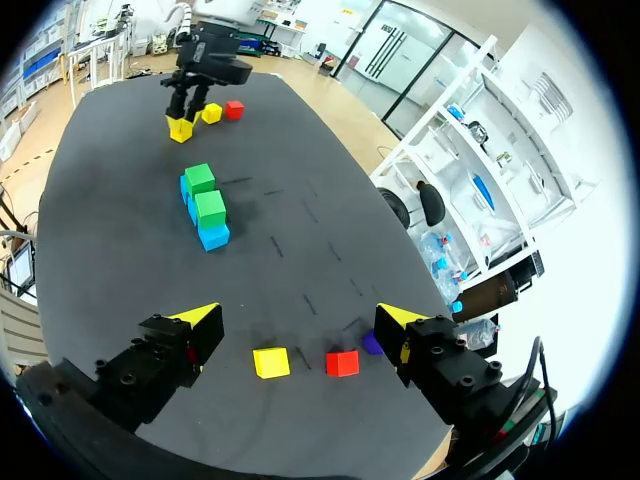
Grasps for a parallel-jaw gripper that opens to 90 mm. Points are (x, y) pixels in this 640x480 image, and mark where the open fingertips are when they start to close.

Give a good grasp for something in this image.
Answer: [[189, 230], [229, 215]]

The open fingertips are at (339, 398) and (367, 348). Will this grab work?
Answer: No

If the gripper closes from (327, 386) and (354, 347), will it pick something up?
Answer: Yes

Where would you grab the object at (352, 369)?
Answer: [[324, 378], [349, 348]]

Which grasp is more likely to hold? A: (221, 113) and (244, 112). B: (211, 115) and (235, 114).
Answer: A

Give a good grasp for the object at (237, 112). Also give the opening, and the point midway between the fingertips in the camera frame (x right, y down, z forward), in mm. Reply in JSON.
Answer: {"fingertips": [[222, 114], [242, 111]], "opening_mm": 51, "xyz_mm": [-159, -260, 383]}

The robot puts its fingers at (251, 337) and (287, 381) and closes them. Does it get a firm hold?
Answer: Yes

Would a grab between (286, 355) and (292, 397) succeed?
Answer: No

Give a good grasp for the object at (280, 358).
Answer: [[245, 363], [290, 358]]

